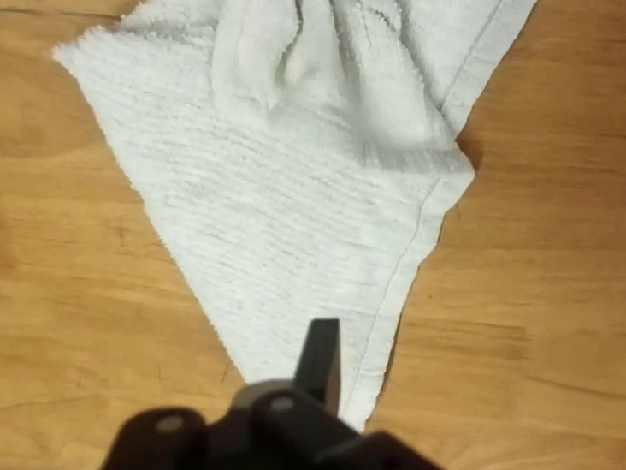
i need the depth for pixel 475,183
30.6 centimeters

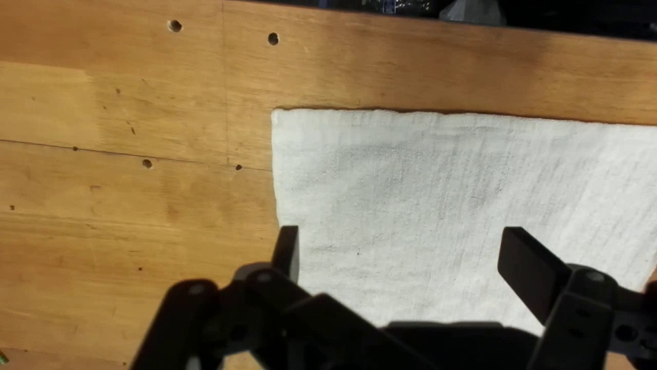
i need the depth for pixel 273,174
36.0 centimeters

